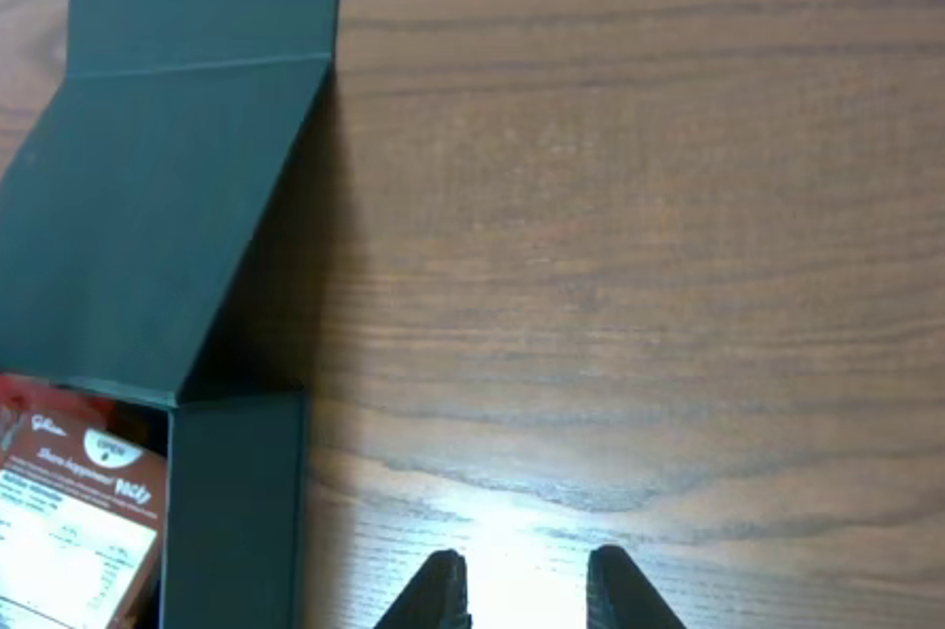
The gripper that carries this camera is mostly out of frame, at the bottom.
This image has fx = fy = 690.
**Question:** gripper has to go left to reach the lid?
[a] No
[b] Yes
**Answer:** b

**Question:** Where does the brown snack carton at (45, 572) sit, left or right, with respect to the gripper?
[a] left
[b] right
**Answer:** a

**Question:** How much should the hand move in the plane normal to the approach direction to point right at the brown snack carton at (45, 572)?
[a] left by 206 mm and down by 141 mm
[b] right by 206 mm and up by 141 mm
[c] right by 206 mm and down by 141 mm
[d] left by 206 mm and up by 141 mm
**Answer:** a

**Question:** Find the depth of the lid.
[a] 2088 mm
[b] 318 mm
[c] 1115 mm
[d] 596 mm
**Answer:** b

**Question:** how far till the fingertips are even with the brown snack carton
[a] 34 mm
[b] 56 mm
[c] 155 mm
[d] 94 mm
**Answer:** c

